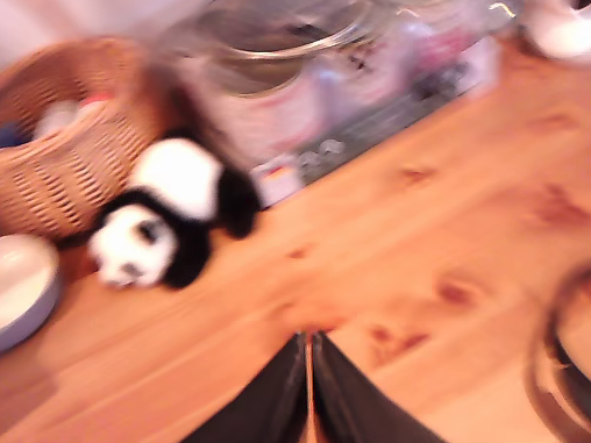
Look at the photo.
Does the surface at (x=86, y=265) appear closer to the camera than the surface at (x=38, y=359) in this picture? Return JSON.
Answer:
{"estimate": false}
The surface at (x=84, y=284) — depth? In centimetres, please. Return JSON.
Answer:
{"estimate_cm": 49.7}
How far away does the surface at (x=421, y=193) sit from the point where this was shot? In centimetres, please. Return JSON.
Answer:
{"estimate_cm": 50.7}
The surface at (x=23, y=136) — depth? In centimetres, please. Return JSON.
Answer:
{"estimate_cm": 55.9}
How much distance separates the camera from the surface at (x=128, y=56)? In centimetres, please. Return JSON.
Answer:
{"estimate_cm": 54.3}
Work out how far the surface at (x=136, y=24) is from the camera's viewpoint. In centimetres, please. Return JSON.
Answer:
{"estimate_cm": 62.1}
